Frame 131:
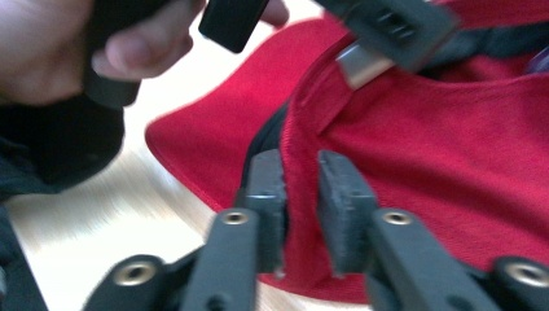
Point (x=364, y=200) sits 7.0 cm from the camera.
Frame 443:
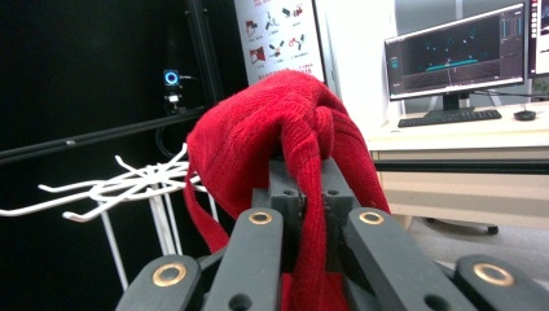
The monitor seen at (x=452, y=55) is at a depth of 134.0 cm.
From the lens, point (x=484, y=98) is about 143.5 cm away.
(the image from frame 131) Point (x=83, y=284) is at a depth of 15.0 cm.
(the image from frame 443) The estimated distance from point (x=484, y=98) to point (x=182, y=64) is 155.8 cm.
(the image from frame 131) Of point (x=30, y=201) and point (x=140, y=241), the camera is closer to point (x=140, y=241).
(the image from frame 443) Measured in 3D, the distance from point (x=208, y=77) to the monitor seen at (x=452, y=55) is 120.0 cm.
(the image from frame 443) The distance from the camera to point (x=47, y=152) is 98.1 cm.
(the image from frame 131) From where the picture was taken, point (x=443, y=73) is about 17.9 cm away.
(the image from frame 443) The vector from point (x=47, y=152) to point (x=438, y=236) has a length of 194.3 cm.
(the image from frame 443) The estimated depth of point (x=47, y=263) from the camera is 101.5 cm.
